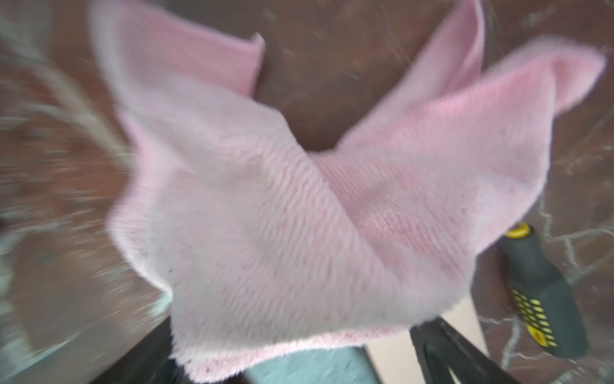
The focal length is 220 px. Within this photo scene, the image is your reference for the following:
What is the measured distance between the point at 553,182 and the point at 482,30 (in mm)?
104

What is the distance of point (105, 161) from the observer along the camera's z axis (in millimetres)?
128

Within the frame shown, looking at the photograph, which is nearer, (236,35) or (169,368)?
(169,368)

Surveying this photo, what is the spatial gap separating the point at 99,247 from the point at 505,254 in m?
0.268

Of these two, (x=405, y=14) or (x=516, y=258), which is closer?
(x=405, y=14)

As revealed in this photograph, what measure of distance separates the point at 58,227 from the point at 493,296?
0.305 metres

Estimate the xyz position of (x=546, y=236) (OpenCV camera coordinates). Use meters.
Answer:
(0.171, 0.031, 0.150)

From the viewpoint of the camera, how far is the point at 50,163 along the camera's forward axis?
127mm

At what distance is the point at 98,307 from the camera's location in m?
0.153

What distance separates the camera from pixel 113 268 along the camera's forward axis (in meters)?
0.146

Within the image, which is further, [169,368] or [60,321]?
[60,321]

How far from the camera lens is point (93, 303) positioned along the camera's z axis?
153 mm

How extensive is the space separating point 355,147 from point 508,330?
190 mm

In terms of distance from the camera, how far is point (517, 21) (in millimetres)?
116

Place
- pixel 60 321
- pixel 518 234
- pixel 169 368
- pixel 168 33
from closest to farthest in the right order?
pixel 169 368 < pixel 168 33 < pixel 518 234 < pixel 60 321

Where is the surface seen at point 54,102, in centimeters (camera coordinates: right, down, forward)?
(-13.7, -4.4, 11.9)

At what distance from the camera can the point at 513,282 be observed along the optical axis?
0.145 m

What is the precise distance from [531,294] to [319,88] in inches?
7.02

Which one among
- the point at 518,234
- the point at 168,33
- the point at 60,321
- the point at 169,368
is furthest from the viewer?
the point at 60,321

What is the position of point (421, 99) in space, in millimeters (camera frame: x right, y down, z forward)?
(67, -46, 121)

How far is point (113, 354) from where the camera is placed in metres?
0.165

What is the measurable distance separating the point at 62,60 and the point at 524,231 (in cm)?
27.8

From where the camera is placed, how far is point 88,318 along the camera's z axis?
0.156 m
